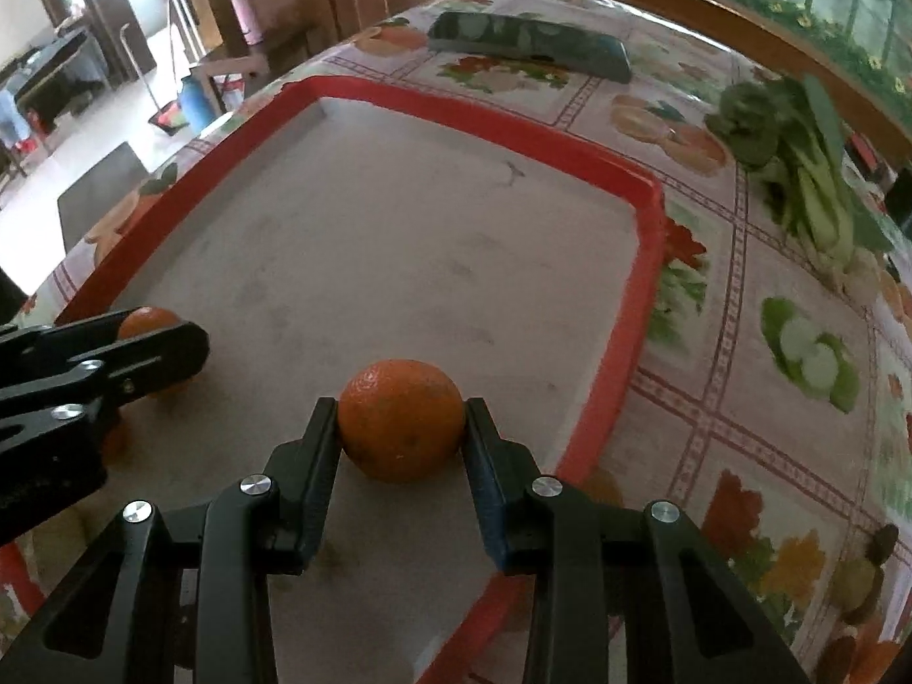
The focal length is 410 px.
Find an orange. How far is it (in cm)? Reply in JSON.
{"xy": [400, 411], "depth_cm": 10.1}
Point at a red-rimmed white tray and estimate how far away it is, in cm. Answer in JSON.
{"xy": [367, 221], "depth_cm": 17.8}
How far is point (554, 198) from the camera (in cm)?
17.2
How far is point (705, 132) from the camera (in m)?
0.20
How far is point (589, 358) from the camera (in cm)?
13.3
